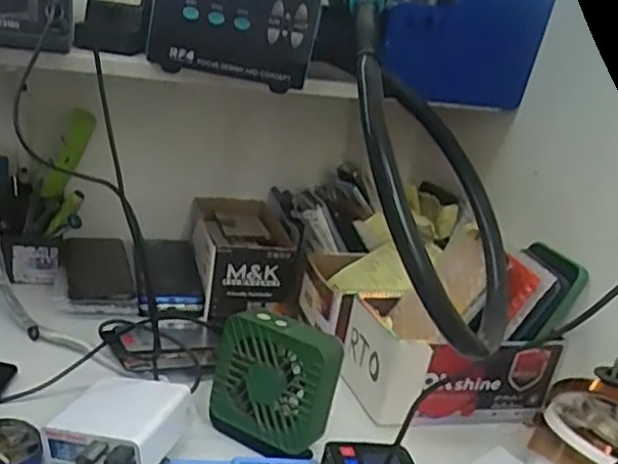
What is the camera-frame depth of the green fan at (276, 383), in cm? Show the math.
Edge pixels: (292, 318), (257, 452)
Actual size across the line of sight ≈ 11.4 cm
Size in pixels = √((292 - 257)² + (452 - 318)²) = 138 px
Focal length ≈ 670 px
Distance from the camera = focal length × actual size / size in pixels = 670 × 11.4 / 138 = 55.3 cm
